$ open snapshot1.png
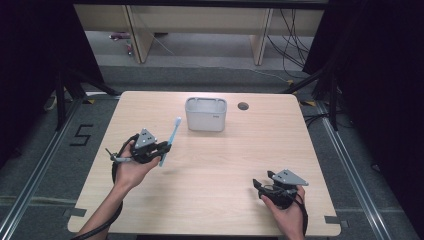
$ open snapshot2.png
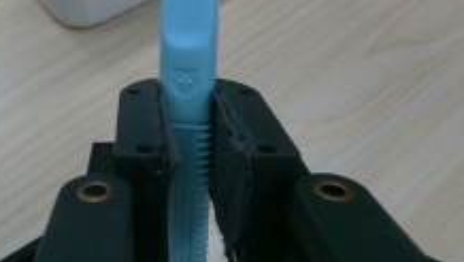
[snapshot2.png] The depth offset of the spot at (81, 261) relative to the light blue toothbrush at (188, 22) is -3.6 centimetres.
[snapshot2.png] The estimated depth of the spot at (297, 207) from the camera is 7.3 centimetres.
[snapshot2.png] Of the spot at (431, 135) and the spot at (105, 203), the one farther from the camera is the spot at (431, 135).
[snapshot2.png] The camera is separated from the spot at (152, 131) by 8.2 centimetres.
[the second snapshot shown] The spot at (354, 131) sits 24.5 centimetres from the camera.
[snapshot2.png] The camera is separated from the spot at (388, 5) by 30.5 centimetres.
